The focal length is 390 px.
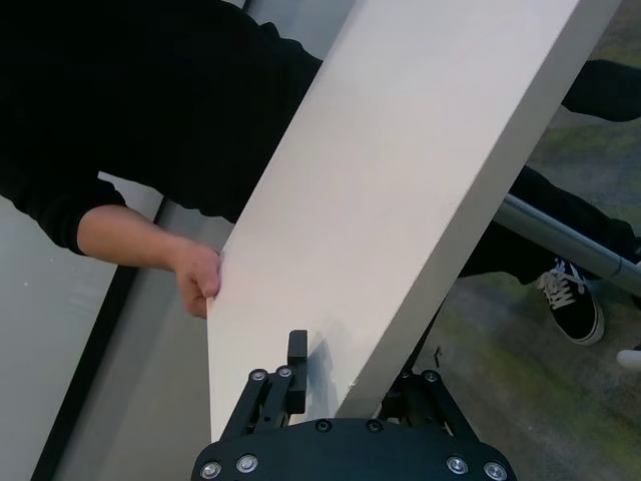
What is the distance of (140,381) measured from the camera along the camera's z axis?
3.979 feet

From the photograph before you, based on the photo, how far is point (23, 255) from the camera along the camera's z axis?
1.048m

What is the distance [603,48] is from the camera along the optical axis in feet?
3.875

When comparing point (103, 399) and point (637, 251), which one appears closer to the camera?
point (637, 251)

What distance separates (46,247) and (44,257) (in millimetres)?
29

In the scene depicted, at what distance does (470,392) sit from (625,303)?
0.484 m

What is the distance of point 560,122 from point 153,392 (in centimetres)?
153.7

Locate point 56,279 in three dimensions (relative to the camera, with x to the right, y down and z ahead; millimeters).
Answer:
(-720, 96, 1082)

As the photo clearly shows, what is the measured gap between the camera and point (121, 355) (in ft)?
3.870

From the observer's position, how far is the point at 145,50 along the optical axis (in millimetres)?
527

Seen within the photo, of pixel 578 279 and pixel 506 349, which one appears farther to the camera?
pixel 506 349

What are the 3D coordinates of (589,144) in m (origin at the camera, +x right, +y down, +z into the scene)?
(0.771, -0.281, 1.097)

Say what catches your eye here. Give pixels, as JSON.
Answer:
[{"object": "tabletop", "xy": [401, 180]}]

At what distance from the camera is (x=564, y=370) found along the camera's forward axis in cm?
92.7

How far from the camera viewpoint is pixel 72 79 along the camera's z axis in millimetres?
511

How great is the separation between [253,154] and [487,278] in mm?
958

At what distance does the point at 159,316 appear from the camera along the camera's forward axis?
3.897 feet
